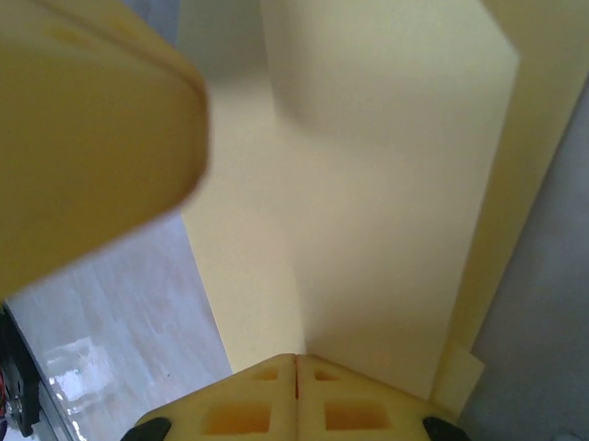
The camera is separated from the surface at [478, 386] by 7 cm.
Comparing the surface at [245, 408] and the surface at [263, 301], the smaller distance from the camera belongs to the surface at [245, 408].
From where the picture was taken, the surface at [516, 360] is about 6 cm away.
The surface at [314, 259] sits 8 cm from the camera.
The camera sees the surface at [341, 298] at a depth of 8 cm.
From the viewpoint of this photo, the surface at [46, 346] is 26 cm away.
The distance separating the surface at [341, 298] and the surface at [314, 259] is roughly 1 cm.
